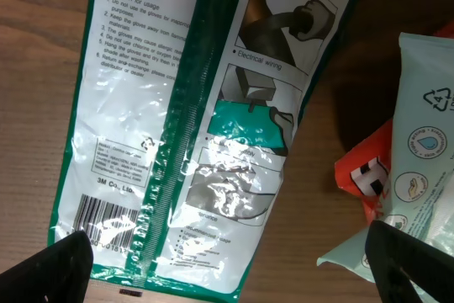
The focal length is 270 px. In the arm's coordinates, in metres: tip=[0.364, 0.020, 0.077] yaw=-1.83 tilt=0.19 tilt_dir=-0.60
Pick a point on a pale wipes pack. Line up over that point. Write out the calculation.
Pale wipes pack: pixel (443, 151)
Going straight down, the gripper lands at: (215, 180)
Offset right in the image ≈ 0.089 m
Offset up in the image ≈ 0.031 m
Image right, in the arm's axes = (cos(yaw), sin(yaw)) = (cos(-1.83), sin(-1.83)) = (-0.256, -0.967)
Image up, in the arm's axes = (-sin(yaw), cos(yaw)) = (0.967, -0.256)
Move = offset right · image right + offset up · image up = 0.089 · (-0.256, -0.967) + 0.031 · (0.967, -0.256) = (0.007, -0.094) m
New position = tip + move = (0.364, 0.020) + (0.007, -0.094) = (0.371, -0.074) m
Distance to move = √(0.007² + (-0.094)²) = 0.094 m
Already lined up (within 0.02 m)? 0.094 ≥ 0.02, so no
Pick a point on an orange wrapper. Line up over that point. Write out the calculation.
Orange wrapper: pixel (367, 172)
Going straight down, the gripper lands at: (215, 180)
Offset right in the image ≈ 0.077 m
Offset up in the image ≈ 0.012 m
Image right, in the arm's axes = (cos(yaw), sin(yaw)) = (cos(-1.83), sin(-1.83)) = (-0.256, -0.967)
Image up, in the arm's axes = (-sin(yaw), cos(yaw)) = (0.967, -0.256)
Move = offset right · image right + offset up · image up = 0.077 · (-0.256, -0.967) + 0.012 · (0.967, -0.256) = (-0.008, -0.078) m
New position = tip + move = (0.364, 0.020) + (-0.008, -0.078) = (0.356, -0.058) m
Distance to move = √((-0.008)² + (-0.078)²) = 0.078 m
Already lined up (within 0.02 m)? 0.078 ≥ 0.02, so no
